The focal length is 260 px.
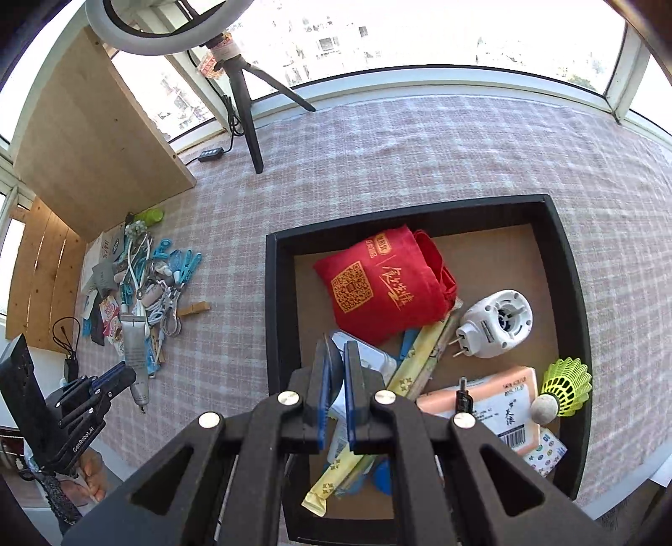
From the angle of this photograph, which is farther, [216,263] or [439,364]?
[216,263]

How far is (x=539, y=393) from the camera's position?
0.189 metres

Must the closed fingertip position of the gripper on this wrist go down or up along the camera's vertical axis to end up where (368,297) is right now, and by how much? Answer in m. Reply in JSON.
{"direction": "up", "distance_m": 0.021}

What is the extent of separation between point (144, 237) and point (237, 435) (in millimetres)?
491

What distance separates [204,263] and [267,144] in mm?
223

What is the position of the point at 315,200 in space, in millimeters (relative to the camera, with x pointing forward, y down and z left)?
(325, -103, 28)

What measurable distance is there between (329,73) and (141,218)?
475mm

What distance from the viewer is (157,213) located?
39.8 cm

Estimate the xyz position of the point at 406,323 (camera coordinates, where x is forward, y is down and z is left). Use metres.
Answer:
(0.218, 0.038, -0.061)

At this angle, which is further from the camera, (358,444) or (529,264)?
(529,264)

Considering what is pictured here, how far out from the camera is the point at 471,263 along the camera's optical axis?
0.252m

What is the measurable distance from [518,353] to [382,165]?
0.280 meters

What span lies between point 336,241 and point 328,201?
0.074m

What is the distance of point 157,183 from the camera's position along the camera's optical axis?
384 millimetres

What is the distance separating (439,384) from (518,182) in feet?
0.890

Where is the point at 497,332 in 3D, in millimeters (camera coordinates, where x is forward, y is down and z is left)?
(181, 43, -133)

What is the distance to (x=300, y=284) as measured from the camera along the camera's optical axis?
295 millimetres

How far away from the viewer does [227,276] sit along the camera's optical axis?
1.076 ft

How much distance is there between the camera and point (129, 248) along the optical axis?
378mm

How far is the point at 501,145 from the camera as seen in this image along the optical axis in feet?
0.919

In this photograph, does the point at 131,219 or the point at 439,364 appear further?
the point at 131,219

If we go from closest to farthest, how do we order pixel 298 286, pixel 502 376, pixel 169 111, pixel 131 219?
pixel 502 376 < pixel 298 286 < pixel 169 111 < pixel 131 219

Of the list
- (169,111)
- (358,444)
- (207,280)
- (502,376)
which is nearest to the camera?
(358,444)

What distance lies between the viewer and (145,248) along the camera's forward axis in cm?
38.8

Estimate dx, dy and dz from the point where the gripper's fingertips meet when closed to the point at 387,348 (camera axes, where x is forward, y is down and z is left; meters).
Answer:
(0.119, 0.032, -0.049)

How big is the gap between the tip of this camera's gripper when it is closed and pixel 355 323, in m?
0.107

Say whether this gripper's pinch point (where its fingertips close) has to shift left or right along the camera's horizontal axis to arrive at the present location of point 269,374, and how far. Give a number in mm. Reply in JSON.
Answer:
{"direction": "left", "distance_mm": 64}
